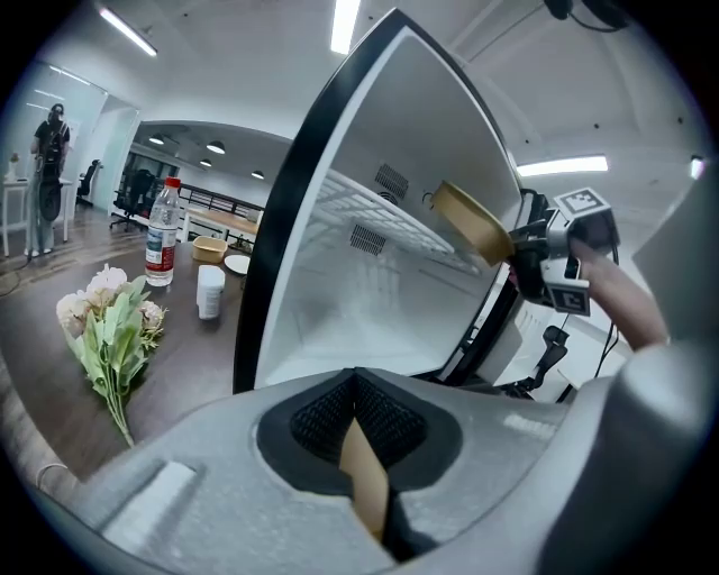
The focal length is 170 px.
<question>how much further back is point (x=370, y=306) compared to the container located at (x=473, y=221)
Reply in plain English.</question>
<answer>Point (x=370, y=306) sits deeper in the scene than the container located at (x=473, y=221), by 0.233m.</answer>
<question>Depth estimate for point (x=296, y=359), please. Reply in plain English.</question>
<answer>From where the picture was taken, point (x=296, y=359) is about 0.203m away.</answer>
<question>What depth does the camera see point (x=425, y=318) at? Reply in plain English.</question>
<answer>The camera is separated from point (x=425, y=318) by 0.413m.</answer>
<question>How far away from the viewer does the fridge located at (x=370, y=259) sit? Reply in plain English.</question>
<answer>From the lens, the fridge located at (x=370, y=259) is about 0.404m away.</answer>
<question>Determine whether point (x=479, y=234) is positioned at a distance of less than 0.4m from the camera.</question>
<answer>Yes</answer>
